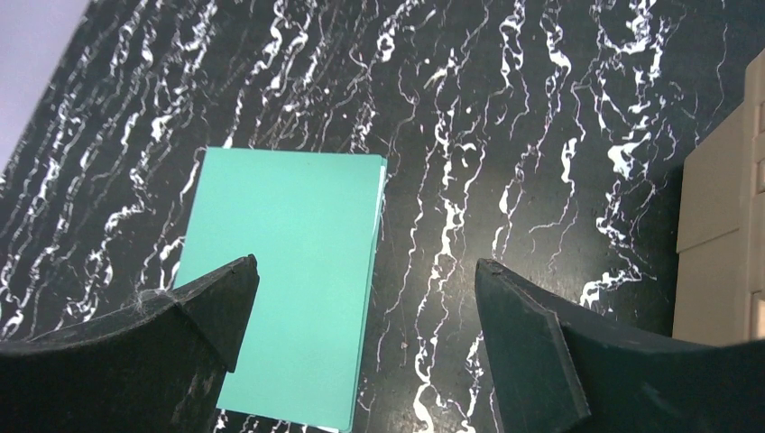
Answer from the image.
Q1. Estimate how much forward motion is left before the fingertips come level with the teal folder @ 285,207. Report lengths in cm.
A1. ~24.1 cm.

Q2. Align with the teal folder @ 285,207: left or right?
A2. Left.

